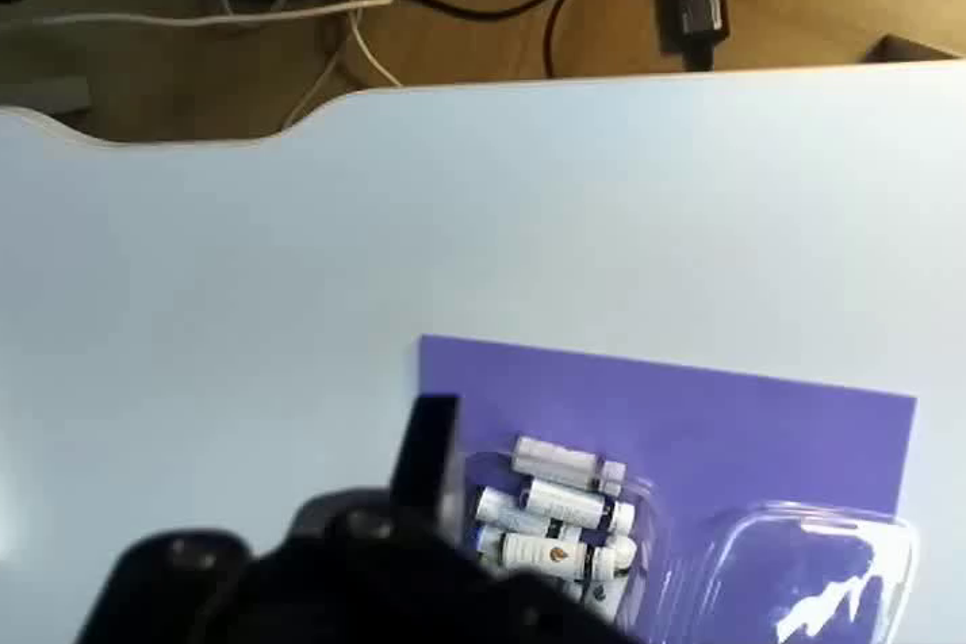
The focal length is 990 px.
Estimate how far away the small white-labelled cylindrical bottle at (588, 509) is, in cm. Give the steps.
Real size ≈ 7.9 cm
Edges: (521, 492), (634, 522)
Size in pixels = √((634 - 521)² + (522 - 492)²) = 117 px
Distance = focal length × real size / size in pixels = 990 × 7.9 / 117 = 66.8 cm
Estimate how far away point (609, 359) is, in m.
0.65
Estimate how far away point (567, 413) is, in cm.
67.0
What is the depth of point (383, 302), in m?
0.67
